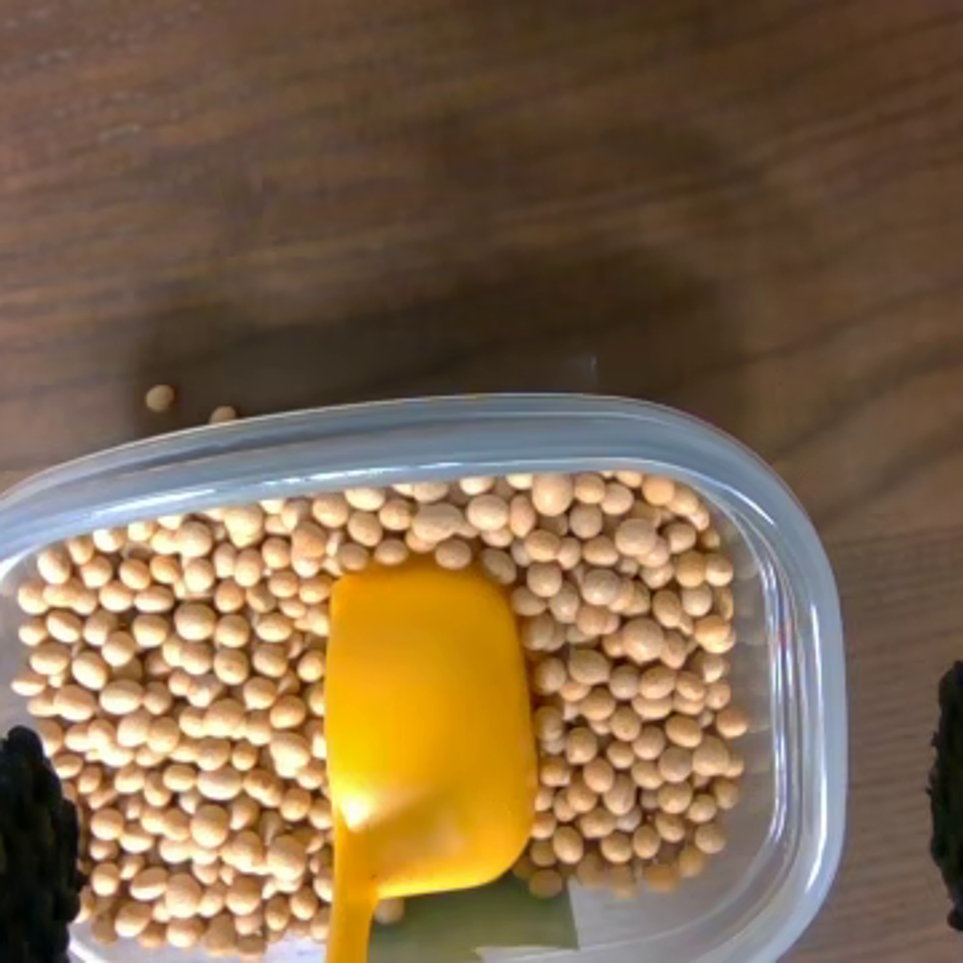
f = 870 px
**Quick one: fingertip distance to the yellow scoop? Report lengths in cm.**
6.3 cm.

